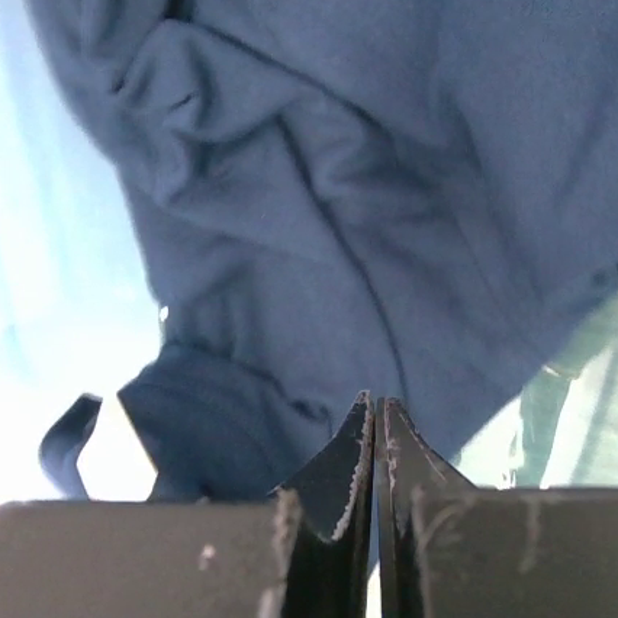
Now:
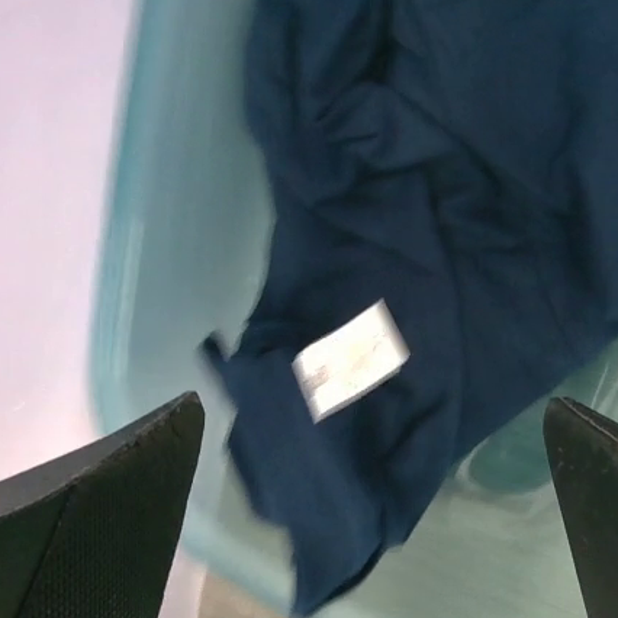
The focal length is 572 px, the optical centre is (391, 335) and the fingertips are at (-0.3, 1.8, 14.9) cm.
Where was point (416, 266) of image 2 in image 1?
[306, 259]
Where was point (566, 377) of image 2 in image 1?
[533, 376]
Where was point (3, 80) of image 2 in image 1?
out of view
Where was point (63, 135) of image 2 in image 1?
out of view
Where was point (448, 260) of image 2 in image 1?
[343, 245]
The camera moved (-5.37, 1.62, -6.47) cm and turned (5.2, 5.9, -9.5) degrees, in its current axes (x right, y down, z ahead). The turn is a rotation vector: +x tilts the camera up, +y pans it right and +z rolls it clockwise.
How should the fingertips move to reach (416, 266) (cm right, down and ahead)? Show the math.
Same point in image 1: (306, 259)
Lens distortion: small
Corrected for the turn = (306, 259) rotated by (-5.2, -5.9, 9.5) degrees = (256, 292)
Shift in x = 256 - 416 = -160 px
Pixels from centre = 256 - 391 = -135 px
Depth = (focal length * move right - pixels from centre * move ahead) / shift = (572 * (-5.37) - (-135) * (-6.47)) / (-160) = (-3071.64 - 873.45) / (-160) = -3945.09 / (-160) = 24.7 cm
Right of the camera = (x - centre x) * depth / focal length = (416 - 391) * 24.7 / 572 = 1.1 cm
Down from the camera = (y - centre y) * depth / focal length = (266 - 335) * 24.7 / 572 = -3.0 cm
Offset = (right, down, depth) - fingertips = (1.1, -3.0, 24.7) - (-0.3, 1.8, 14.9) = (1.4, -4.8, 9.8) cm
Is that point where the fingertips would close? no
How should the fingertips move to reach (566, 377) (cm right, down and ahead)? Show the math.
Same point in image 1: (533, 376)
Lens distortion: small
Corrected for the turn = (533, 376) rotated by (-5.2, -5.9, 9.5) degrees = (461, 445)
Shift in x = 461 - 566 = -105 px
Pixels from centre = 461 - 391 = 70 px
Depth = (focal length * move right - pixels from centre * move ahead) / shift = (572 * (-5.37) - 70 * (-6.47)) / (-105) = (-3071.64 - (-452.9)) / (-105) = -2618.74 / (-105) = 24.9 cm
Right of the camera = (x - centre x) * depth / focal length = (566 - 391) * 24.9 / 572 = 7.6 cm
Down from the camera = (y - centre y) * depth / focal length = (377 - 335) * 24.9 / 572 = 1.8 cm
Offset = (right, down, depth) - fingertips = (7.6, 1.8, 24.9) - (-0.3, 1.8, 14.9) = (7.9, 0.0, 10.0) cm
Is that point where the fingertips would close? no
